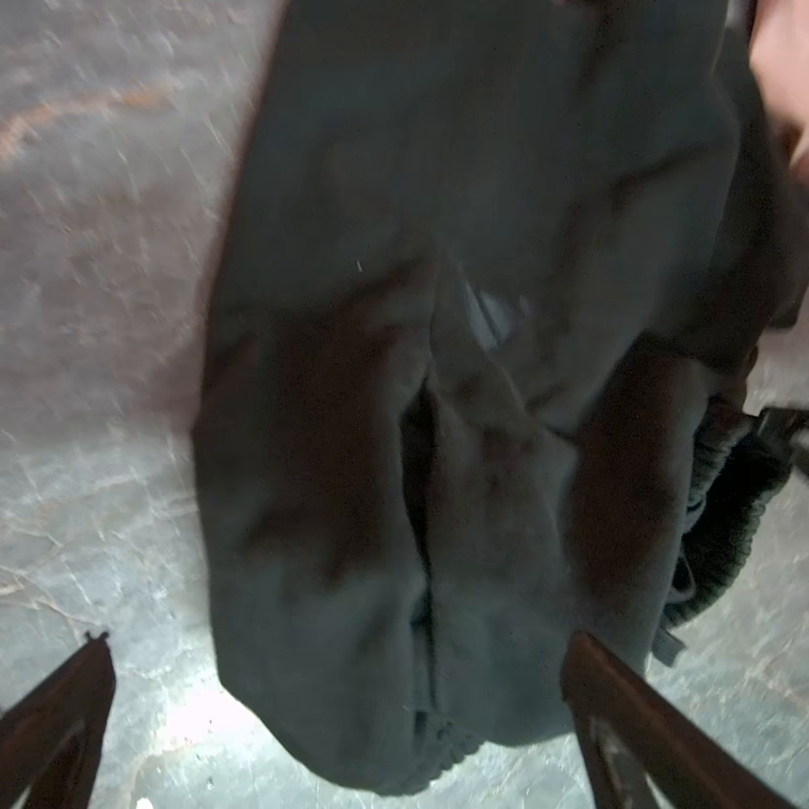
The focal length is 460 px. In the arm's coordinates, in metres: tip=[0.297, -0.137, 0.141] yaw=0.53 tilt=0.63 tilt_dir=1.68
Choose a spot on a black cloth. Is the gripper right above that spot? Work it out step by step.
Black cloth: pixel (516, 251)
Spot straight below the gripper: (255, 543)
Gap right in the picture ~ 0.133 m
Gap up in the picture ~ 0.142 m
Picture right, in the arm's axes = (cos(yaw), sin(yaw)) = (cos(0.53), sin(0.53)) = (0.863, 0.506)
Picture up, in the arm's axes = (-sin(yaw), cos(yaw)) = (-0.506, 0.863)
Move = gap right * picture right + gap up * picture up = 0.133 * (0.863, 0.506) + 0.142 * (-0.506, 0.863) = (0.043, 0.190) m
Target = tip + move = (0.297, -0.137) + (0.043, 0.190) = (0.340, 0.053) m
Length of the move = sqrt(0.043**2 + 0.190**2) = 0.195 m
Lined up (within 0.02 m)? 0.195 >= 0.02, so no
